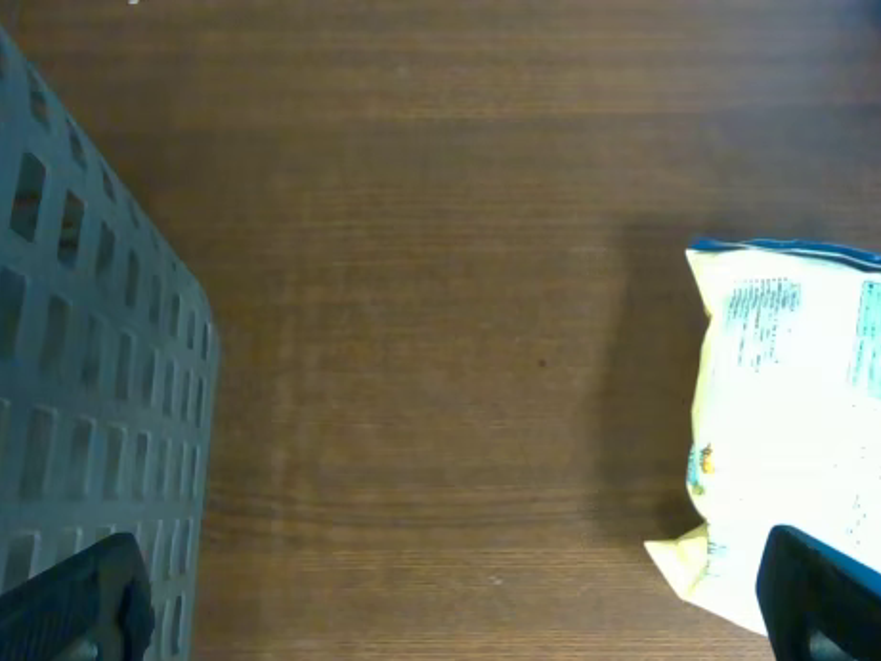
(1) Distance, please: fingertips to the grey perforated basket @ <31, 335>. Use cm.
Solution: 15.7 centimetres
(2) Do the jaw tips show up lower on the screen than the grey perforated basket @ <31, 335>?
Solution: yes
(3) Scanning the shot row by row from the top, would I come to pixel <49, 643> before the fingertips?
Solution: no
